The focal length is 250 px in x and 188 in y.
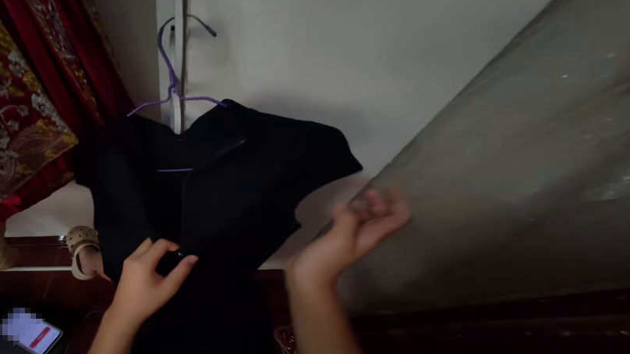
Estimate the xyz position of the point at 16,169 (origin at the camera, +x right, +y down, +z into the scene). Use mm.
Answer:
(-339, -35, 198)

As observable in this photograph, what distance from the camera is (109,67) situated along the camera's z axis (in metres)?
0.395

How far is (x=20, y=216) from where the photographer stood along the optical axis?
25.99 inches

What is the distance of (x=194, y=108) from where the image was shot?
0.450 metres

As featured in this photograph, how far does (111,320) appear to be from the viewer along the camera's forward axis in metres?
0.196

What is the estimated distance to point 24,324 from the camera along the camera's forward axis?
290 millimetres

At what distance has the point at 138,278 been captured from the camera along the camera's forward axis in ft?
0.723

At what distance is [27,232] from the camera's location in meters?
0.658

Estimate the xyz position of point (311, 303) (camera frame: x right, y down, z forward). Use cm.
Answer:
(0.8, 17.5, 29.3)

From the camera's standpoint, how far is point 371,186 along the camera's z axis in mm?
786

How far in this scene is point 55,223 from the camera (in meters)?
0.748

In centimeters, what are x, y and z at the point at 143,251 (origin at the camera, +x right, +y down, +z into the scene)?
(-17.1, 11.0, 24.6)
